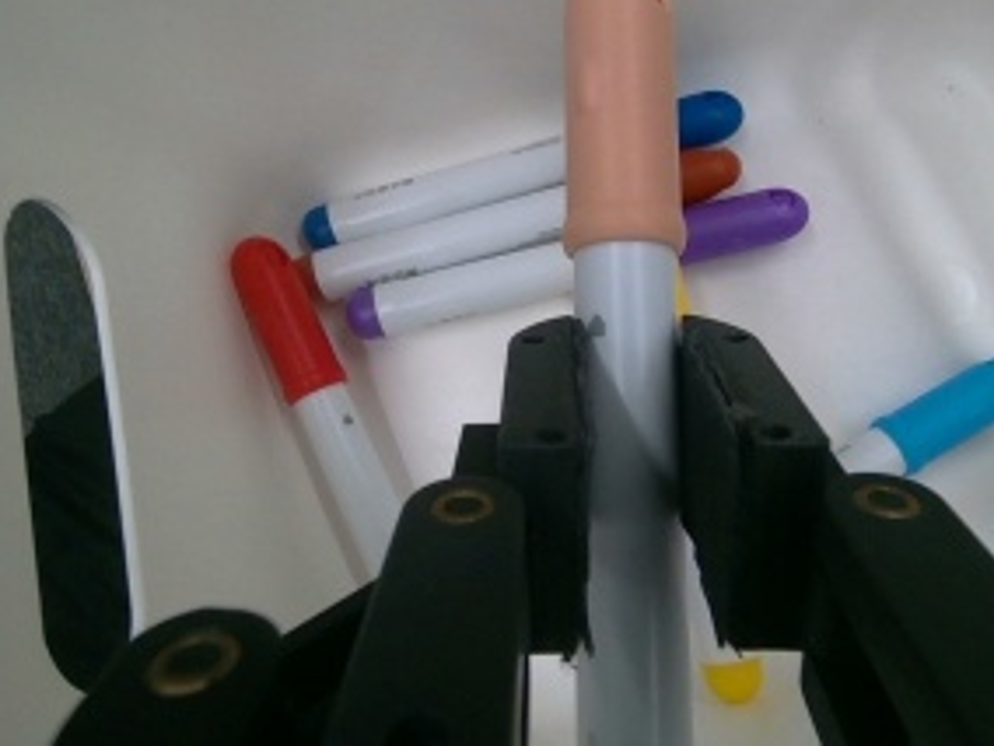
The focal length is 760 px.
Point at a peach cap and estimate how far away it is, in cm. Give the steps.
Location: (624, 169)
Edge pixels: (568, 98), (673, 98)
Span in pixels = 673 − 568 = 105 px
Actual span ≈ 1.5 cm
Distance from the camera = focal length × actual span ÷ span in pixels = 760 × 1.5 ÷ 105 = 10.9 cm
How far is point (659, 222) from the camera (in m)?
0.10
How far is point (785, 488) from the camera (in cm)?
7.4
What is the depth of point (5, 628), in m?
0.10
